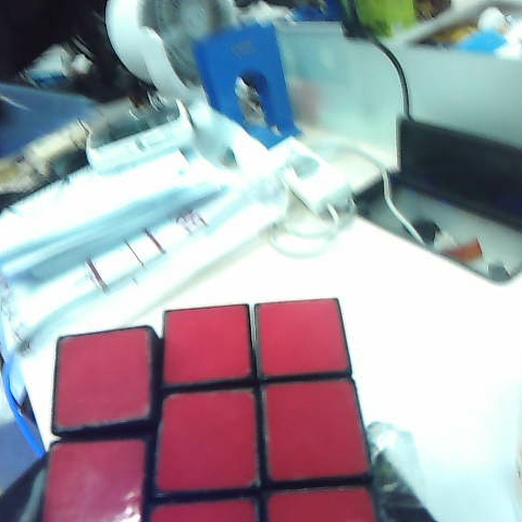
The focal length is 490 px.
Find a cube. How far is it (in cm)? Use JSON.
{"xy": [300, 337], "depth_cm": 9.8}
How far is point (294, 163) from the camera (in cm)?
68.8
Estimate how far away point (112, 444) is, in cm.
8.5
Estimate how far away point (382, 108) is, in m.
0.738
